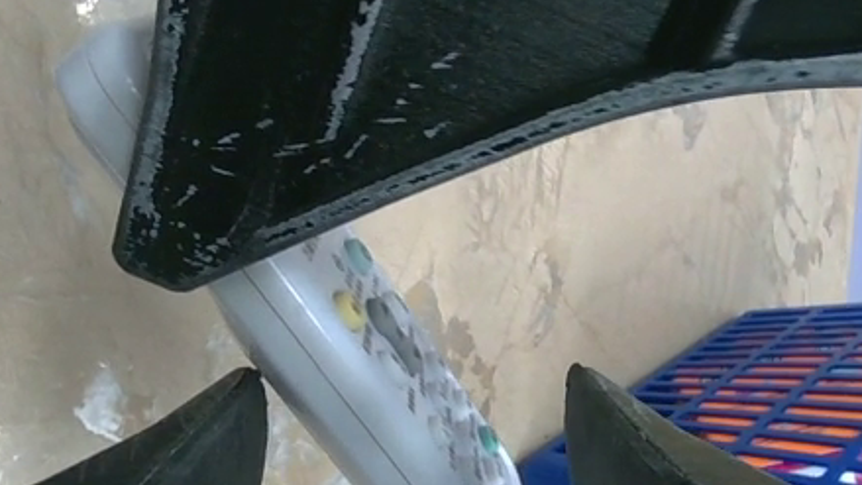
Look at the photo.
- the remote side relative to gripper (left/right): Left.
